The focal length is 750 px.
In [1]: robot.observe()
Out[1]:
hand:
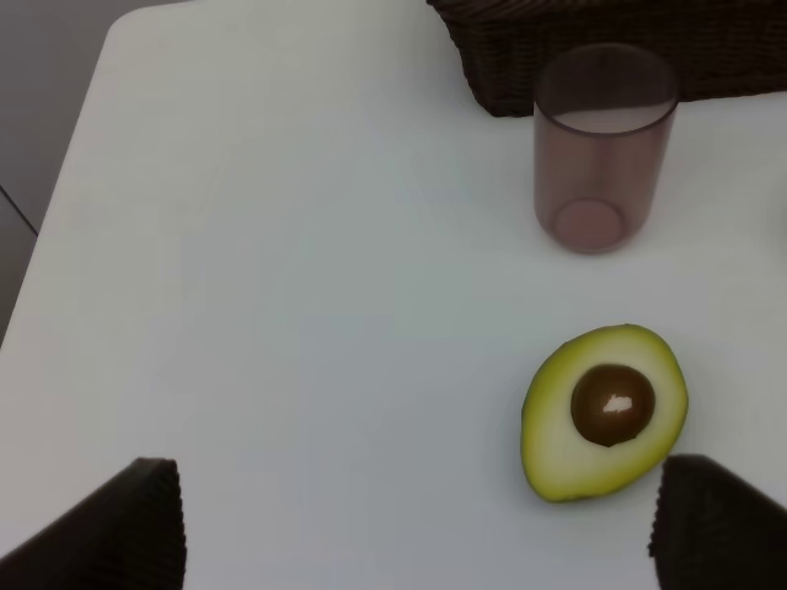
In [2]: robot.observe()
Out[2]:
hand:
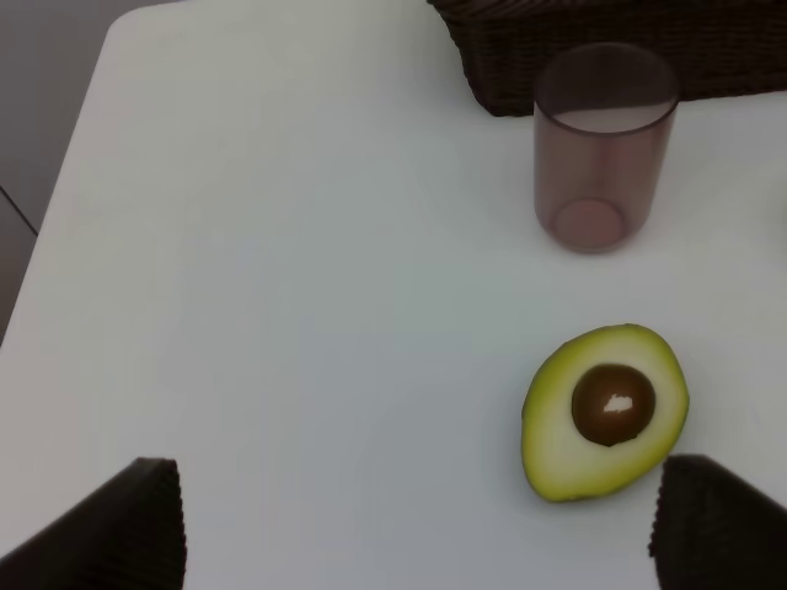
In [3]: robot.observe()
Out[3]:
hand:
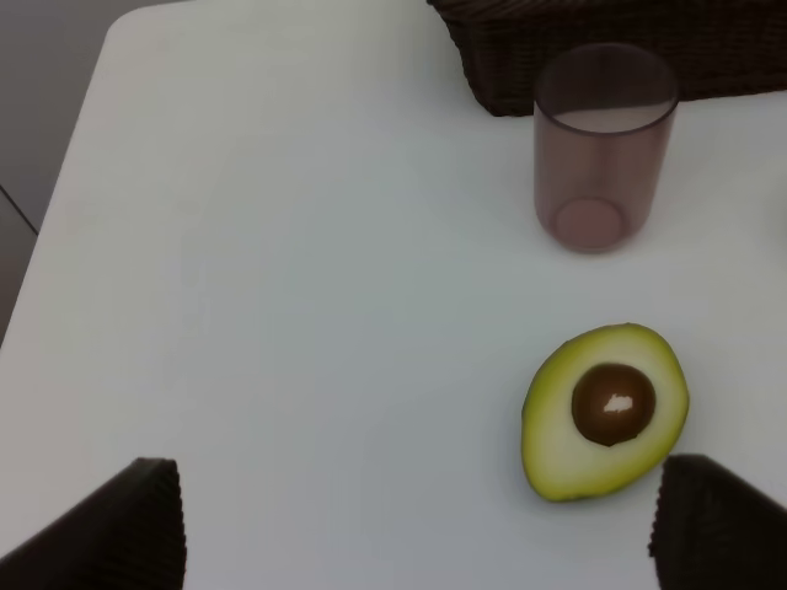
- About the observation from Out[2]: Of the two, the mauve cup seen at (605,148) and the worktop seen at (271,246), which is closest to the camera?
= mauve cup
